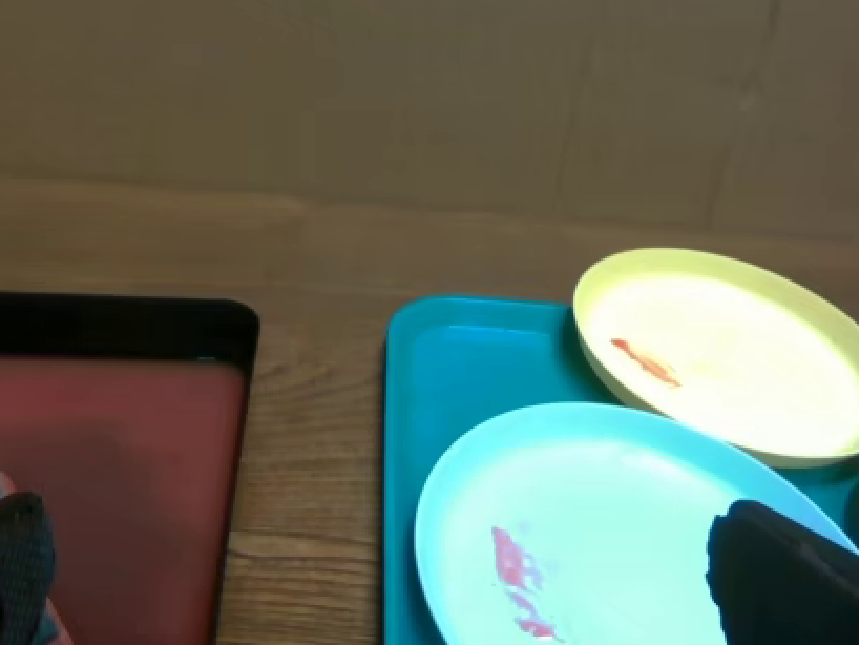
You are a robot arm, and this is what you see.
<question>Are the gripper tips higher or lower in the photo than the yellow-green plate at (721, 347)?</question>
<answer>lower</answer>
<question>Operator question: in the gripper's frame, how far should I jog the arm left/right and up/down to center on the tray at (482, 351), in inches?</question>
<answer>right by 2.3 in and down by 5.8 in</answer>
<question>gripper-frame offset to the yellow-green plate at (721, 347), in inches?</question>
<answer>right by 8.4 in, down by 5.9 in and forward by 11.8 in</answer>
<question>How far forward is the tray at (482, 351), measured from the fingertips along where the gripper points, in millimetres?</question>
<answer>around 291 mm</answer>
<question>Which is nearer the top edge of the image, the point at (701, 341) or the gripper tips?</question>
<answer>the point at (701, 341)</answer>
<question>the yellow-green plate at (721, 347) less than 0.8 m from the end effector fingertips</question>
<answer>yes</answer>
